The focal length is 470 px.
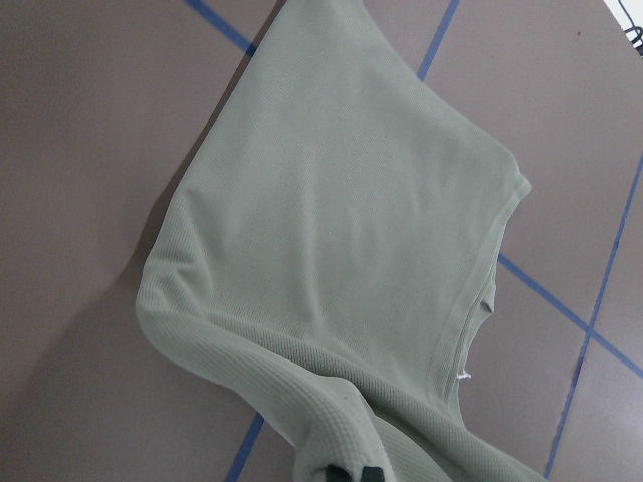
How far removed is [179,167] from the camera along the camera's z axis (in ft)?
1.140

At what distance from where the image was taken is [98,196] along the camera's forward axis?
0.320 metres

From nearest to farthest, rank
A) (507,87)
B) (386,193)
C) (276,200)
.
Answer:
(276,200)
(386,193)
(507,87)

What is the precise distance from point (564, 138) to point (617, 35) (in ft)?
0.677

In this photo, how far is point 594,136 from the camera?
2.051 feet

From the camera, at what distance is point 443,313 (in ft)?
1.563

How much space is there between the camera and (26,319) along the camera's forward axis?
0.979 ft

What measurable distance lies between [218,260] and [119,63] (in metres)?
0.156

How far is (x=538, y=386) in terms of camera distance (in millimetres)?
561

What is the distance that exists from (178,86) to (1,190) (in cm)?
13.8

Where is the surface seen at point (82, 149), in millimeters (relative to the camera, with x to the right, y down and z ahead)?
(-161, -64, 315)

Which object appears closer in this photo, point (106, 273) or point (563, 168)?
point (106, 273)

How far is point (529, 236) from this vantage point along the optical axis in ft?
1.822

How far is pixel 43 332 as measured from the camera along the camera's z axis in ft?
0.994

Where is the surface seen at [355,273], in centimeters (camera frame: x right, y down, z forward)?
(3.0, 2.7, 42.5)

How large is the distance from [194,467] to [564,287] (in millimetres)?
480

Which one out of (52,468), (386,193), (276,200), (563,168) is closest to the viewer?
(52,468)

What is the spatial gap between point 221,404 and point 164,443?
48 mm

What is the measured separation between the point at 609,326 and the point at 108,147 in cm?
65.5

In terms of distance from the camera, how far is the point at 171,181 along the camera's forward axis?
344 mm

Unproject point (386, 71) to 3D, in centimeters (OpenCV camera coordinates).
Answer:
(6.1, -16.4, 44.5)

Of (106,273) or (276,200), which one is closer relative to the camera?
(106,273)

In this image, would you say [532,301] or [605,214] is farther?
[605,214]
